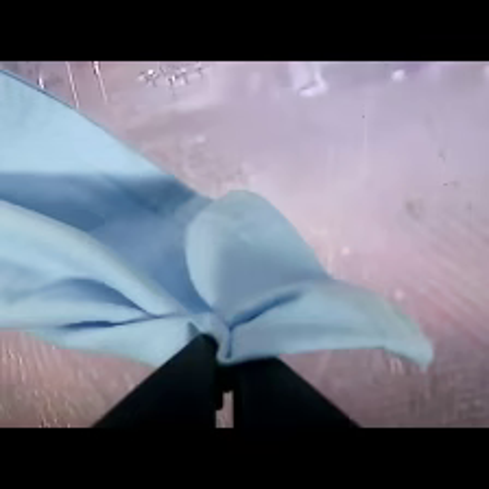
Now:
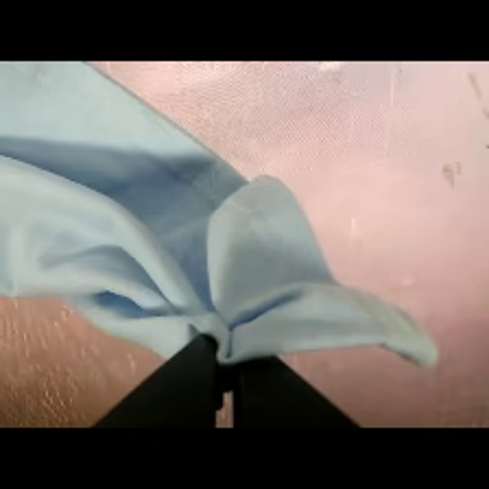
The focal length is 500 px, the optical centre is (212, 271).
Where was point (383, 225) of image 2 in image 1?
[352, 257]
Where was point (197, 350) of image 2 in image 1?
on the gripper
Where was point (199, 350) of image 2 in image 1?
on the gripper
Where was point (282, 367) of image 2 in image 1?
on the gripper
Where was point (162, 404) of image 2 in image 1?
on the gripper
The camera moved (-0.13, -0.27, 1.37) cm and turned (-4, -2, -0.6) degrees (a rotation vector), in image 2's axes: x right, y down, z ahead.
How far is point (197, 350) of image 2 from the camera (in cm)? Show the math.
Same point in image 1: it moves with the camera, so can't triangulate
Depth by eye ≈ 14.2 cm
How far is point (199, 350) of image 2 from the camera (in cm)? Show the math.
Same point in image 1: it moves with the camera, so can't triangulate
Depth by eye ≈ 14.2 cm
